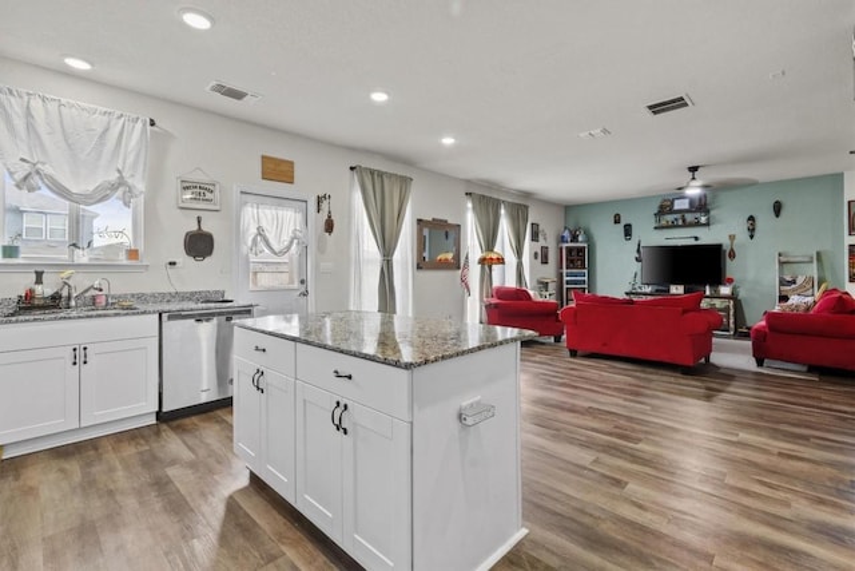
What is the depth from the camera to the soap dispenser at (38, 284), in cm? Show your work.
Edge pixels: (38, 269), (38, 298)
Real size across the line of sight ≈ 20.8 cm
Size in pixels = 298 − 269 = 29 px
Focal length ≈ 420 px
Distance from the camera = focal length × real size / size in pixels = 420 × 20.8 / 29 = 301.2 cm
